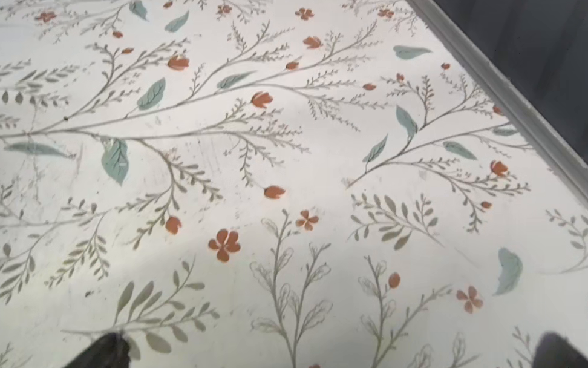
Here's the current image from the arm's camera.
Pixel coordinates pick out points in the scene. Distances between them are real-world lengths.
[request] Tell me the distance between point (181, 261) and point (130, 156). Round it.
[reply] approx. 8cm
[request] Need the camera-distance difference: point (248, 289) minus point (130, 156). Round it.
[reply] approx. -5cm
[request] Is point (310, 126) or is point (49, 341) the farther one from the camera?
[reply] point (310, 126)
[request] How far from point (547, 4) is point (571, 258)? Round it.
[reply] approx. 20cm
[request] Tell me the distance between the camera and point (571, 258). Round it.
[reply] approx. 22cm
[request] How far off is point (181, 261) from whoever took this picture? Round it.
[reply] approx. 22cm
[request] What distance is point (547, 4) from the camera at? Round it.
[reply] approx. 30cm
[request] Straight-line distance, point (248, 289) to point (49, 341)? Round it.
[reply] approx. 9cm
